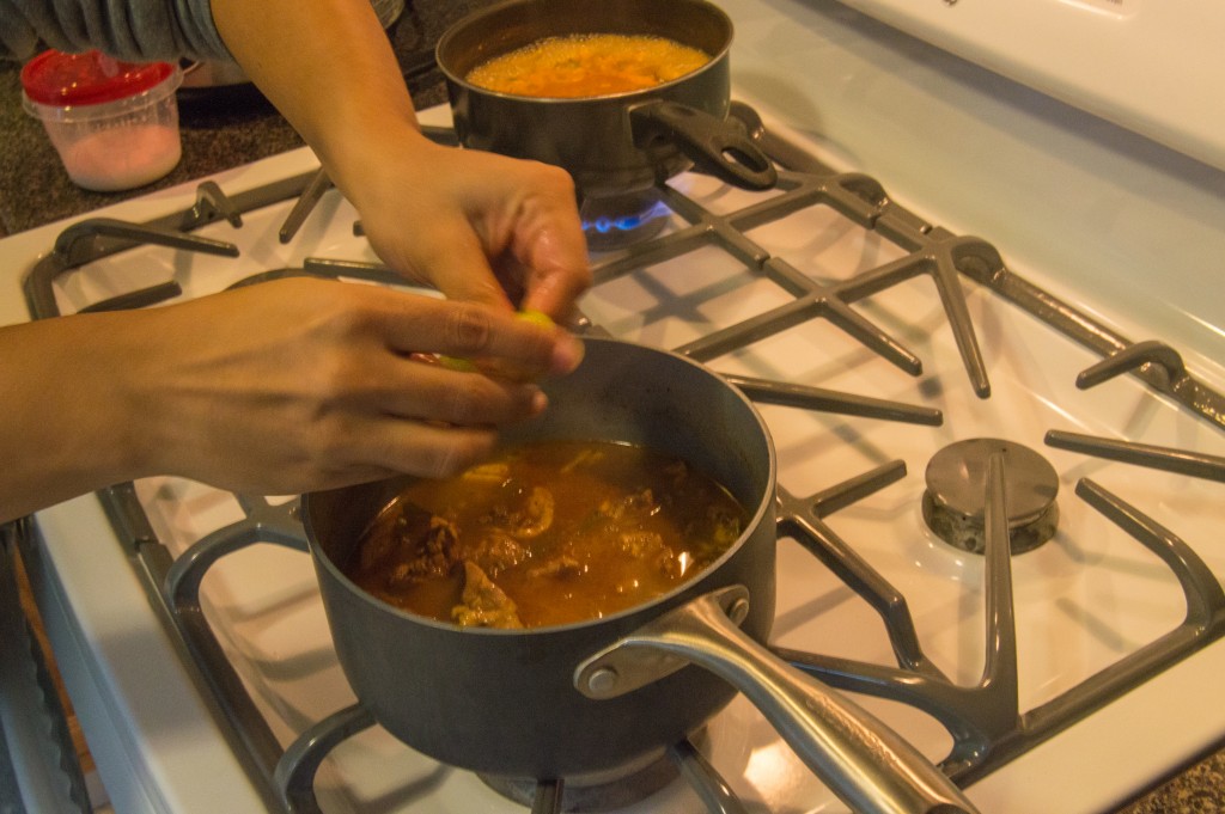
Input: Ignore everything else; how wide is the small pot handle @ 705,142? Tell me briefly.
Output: A gripper closing on the small pot handle @ 705,142 needs an opening of about 3.0 cm.
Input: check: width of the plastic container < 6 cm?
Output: No
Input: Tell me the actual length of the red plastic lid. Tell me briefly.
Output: Along its longest axis, the red plastic lid measures 10.4 cm.
